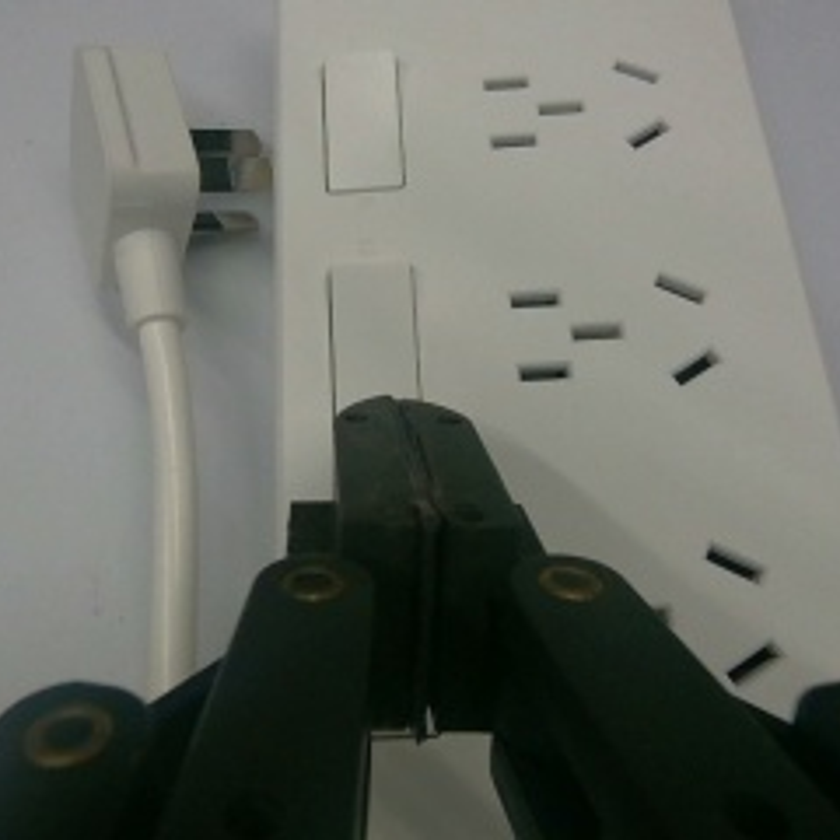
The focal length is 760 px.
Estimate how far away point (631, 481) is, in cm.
11.2
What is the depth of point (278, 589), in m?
0.069
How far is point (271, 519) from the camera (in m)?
0.140
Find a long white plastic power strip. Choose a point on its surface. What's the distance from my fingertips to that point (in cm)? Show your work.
Where the fingertips would meet: pixel (388, 463), depth ≈ 11.2 cm
Long white plastic power strip: pixel (537, 267), depth ≈ 12.4 cm
Ahead = object depth − fingertip depth = 12.4 − 11.2 = 1.2 cm
Right of the fingertips ≈ 2.5 cm
Down from the fingertips ≈ -3.1 cm
Distance = √(ahead² + right² + down²) = √(1.2² + 2.5² + (-3.1)²) = 4.2 cm
